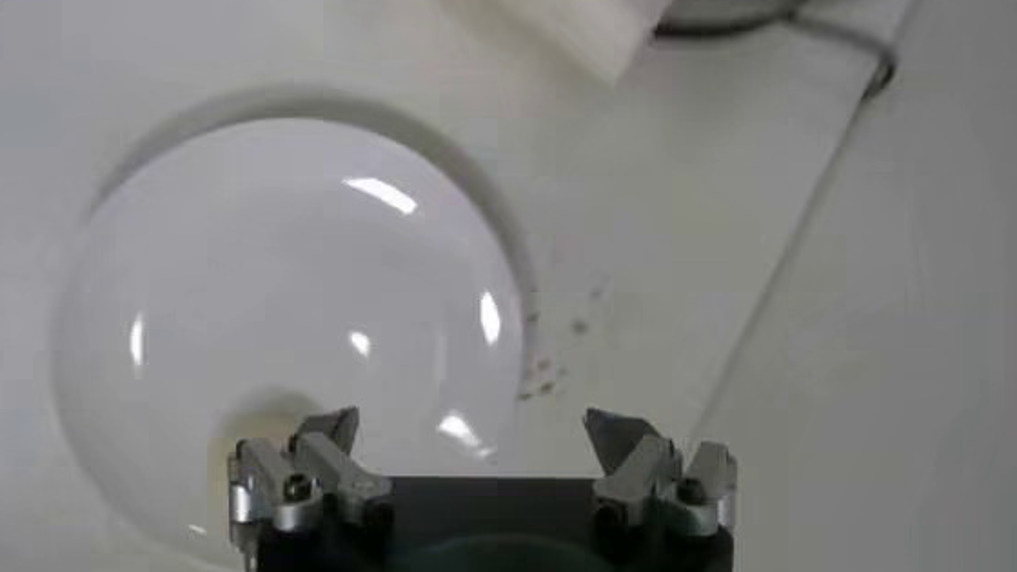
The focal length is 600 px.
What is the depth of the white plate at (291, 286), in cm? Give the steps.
Real size ≈ 30.8 cm
Edges: (60, 408), (500, 246)
Size in pixels = √((500 - 60)² + (408 - 246)²) = 469 px
Distance = focal length × real size / size in pixels = 600 × 30.8 / 469 = 39.4 cm
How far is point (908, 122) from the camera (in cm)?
49.9
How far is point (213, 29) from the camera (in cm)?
37.5
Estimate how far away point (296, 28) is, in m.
0.388
